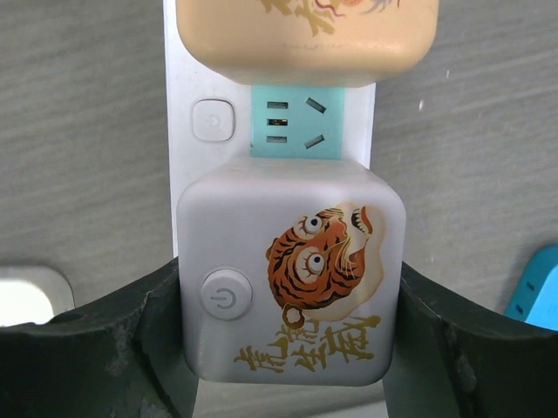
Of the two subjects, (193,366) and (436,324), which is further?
(193,366)

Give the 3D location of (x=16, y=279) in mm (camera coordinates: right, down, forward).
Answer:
(-122, 33, 181)

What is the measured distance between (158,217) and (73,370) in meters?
0.13

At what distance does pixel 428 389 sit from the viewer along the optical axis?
7.9cm

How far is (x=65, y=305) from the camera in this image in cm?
18.8

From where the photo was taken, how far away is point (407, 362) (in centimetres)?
9.4

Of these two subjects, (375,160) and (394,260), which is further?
(375,160)

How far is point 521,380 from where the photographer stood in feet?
0.17

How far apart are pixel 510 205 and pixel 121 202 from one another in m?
0.18

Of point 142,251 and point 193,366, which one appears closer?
point 193,366

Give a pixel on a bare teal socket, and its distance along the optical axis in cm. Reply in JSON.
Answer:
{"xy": [297, 117], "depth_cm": 13.0}

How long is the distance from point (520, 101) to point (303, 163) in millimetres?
107

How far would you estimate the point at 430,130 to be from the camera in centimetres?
16.2

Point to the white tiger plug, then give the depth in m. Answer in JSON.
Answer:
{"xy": [289, 261], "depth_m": 0.092}

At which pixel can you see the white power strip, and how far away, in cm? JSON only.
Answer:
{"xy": [180, 149], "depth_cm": 14.2}

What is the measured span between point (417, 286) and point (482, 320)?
25mm

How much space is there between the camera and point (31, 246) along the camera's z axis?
188 millimetres

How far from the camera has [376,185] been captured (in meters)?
0.09

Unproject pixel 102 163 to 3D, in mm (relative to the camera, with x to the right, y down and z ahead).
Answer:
(-80, -21, 175)

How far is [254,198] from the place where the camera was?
0.09 m
